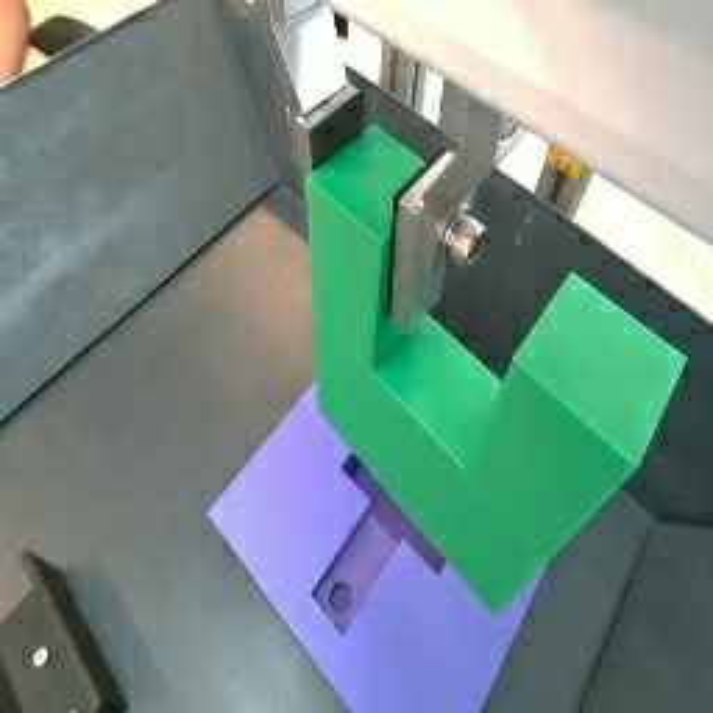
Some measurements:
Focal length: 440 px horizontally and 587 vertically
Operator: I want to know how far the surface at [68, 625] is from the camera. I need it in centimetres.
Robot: 33.9 centimetres.
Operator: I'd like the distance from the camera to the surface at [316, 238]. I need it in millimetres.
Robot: Maybe 137 millimetres.
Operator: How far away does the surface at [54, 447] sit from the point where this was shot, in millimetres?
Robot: Estimated at 444 millimetres.
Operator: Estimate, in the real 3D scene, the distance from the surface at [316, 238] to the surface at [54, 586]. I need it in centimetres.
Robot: About 36.5 centimetres, straight-line.
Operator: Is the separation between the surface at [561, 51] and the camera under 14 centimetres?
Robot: Yep
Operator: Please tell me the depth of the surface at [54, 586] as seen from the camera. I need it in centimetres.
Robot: About 35.8 centimetres.
